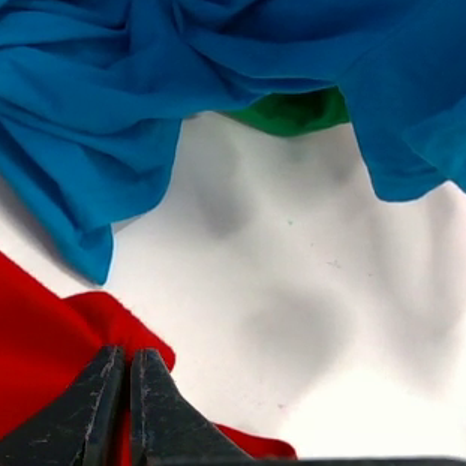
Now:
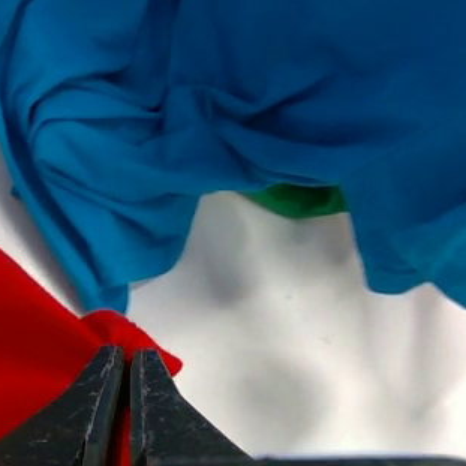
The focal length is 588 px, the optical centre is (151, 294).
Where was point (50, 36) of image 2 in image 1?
out of view
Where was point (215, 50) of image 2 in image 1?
out of view
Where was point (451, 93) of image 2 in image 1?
out of view
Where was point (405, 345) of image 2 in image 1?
[421, 260]
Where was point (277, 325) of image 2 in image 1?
[282, 254]
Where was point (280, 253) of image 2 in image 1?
[277, 176]
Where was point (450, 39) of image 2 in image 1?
out of view
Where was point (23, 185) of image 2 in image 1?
out of view
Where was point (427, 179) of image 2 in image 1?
[438, 58]
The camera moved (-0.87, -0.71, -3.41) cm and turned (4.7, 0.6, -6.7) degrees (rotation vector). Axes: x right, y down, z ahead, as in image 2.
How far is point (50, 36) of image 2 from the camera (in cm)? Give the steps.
In image 1: out of view, so can't triangulate
Estimated depth ≈ 34.7 cm
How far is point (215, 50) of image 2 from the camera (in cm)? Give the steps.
In image 1: out of view, so can't triangulate
Estimated depth ≈ 37.5 cm
